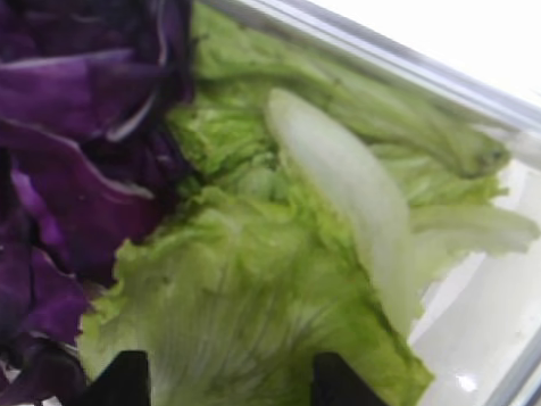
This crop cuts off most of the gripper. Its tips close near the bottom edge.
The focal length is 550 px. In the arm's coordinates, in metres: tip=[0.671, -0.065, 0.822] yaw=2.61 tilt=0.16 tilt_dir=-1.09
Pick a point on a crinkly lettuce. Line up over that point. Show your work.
Crinkly lettuce: pixel (252, 293)
Going straight down, the gripper lands at: (236, 369)
Error right in the picture ~ 0.004 m
Error up in the picture ~ 0.020 m
Picture right, in the arm's axes = (cos(yaw), sin(yaw)) = (cos(2.61), sin(2.61)) = (-0.862, 0.507)
Picture up, in the arm's axes = (-sin(yaw), cos(yaw)) = (-0.507, -0.862)
Move = error right * picture right + error up * picture up = 0.004 * (-0.862, 0.507) + 0.020 * (-0.507, -0.862) = (-0.014, -0.015) m
Goal = tip + move = (0.671, -0.065) + (-0.014, -0.015) = (0.657, -0.080) m
Length of the move = sqrt((-0.014)**2 + (-0.015)**2) = 0.021 m
Already lined up (within 0.02 m)? 0.021 >= 0.02, so no
